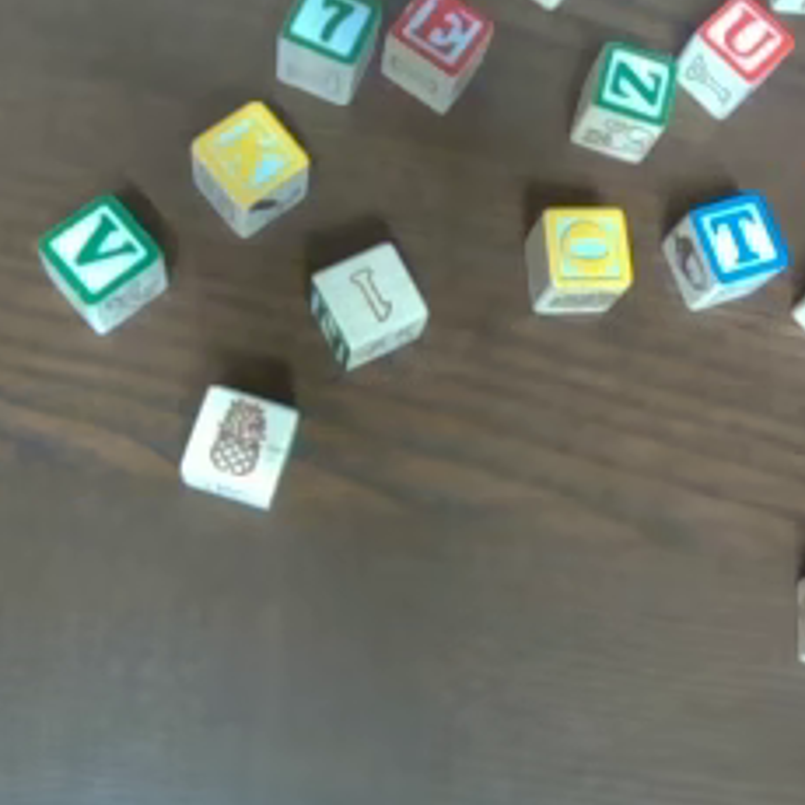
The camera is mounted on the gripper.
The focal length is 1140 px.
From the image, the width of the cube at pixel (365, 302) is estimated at 0.033 meters.
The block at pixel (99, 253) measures 0.033 meters across.
